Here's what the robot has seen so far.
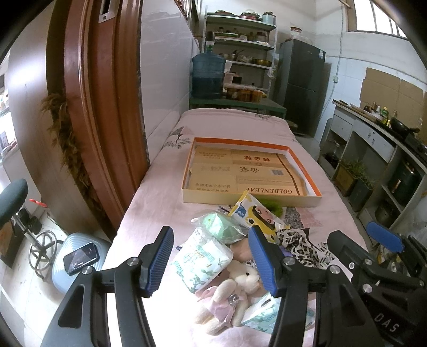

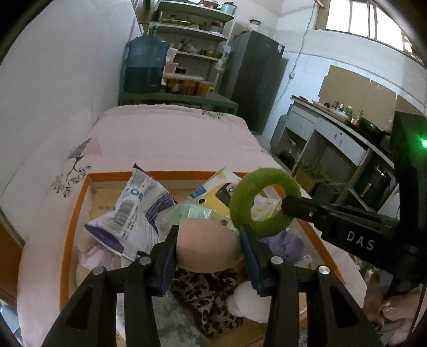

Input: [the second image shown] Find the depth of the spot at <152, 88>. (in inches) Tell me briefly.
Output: 33.7 inches or so.
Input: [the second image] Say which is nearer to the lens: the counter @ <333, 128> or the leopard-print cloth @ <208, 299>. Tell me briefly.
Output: The leopard-print cloth is closest.
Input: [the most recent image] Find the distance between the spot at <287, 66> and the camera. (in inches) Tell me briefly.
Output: It's 66.7 inches away.
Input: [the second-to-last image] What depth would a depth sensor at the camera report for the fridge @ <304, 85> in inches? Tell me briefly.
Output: Roughly 67.8 inches.
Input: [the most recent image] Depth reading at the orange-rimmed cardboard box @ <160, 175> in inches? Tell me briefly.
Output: I'd estimate 8.4 inches.
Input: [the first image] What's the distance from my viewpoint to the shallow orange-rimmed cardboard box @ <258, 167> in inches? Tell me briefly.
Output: Estimated at 16.1 inches.
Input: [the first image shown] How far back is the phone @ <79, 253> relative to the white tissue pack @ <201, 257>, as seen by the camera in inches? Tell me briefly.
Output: Around 7.7 inches, I think.
